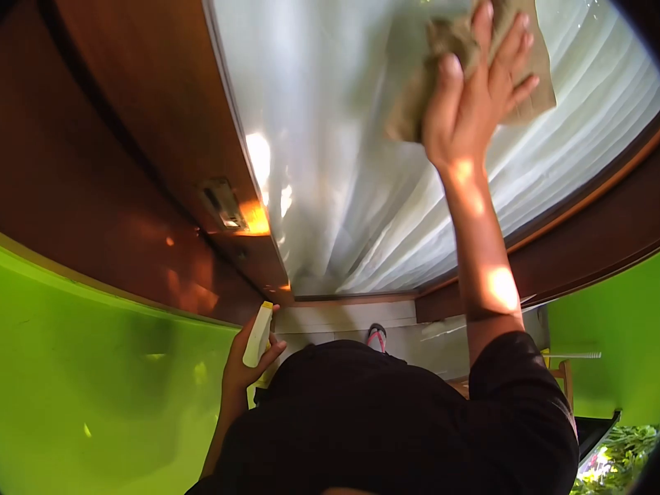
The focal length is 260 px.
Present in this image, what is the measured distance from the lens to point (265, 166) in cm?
36.2

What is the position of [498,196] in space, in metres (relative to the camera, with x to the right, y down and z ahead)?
(0.314, -0.096, 0.393)

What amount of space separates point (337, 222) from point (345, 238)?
1.149ft

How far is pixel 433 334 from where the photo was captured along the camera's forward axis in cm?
124.4

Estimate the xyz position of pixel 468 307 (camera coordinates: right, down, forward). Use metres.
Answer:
(0.186, 0.078, 0.297)

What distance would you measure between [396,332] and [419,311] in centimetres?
18.8

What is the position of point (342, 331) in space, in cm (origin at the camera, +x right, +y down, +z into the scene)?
(7.3, 46.0, 134.7)

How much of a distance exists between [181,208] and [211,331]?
53.5 centimetres

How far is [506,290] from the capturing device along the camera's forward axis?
25.4 cm

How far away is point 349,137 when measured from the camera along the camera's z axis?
0.358 metres

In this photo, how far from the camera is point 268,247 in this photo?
1.608 feet

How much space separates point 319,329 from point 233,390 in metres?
1.046

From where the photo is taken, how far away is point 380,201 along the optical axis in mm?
544

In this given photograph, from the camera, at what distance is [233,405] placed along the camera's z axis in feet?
1.019

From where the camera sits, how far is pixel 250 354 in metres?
0.319

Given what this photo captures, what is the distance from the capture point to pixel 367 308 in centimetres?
139.6
